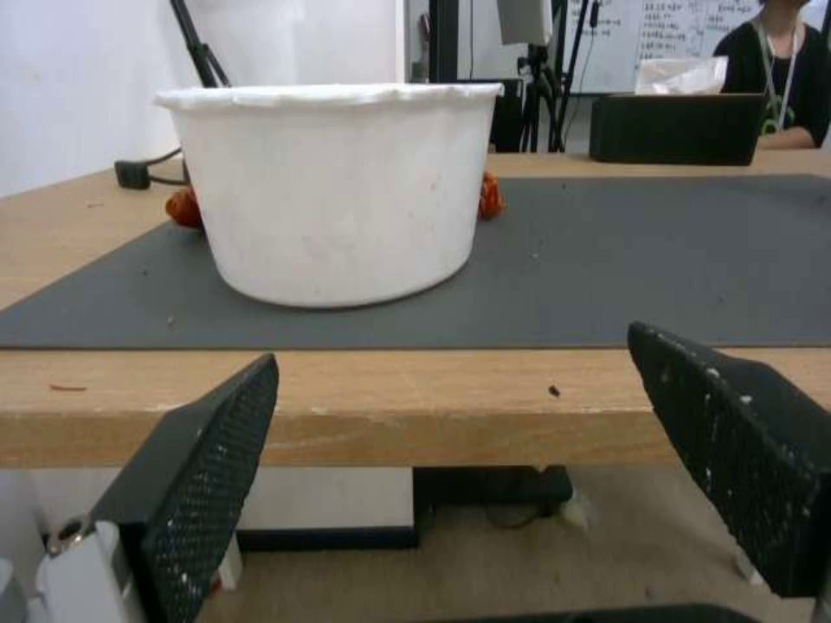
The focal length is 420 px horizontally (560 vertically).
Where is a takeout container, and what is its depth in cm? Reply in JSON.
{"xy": [336, 189], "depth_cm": 21.5}
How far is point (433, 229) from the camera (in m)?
0.248
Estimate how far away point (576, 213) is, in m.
0.415
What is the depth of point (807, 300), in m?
0.244
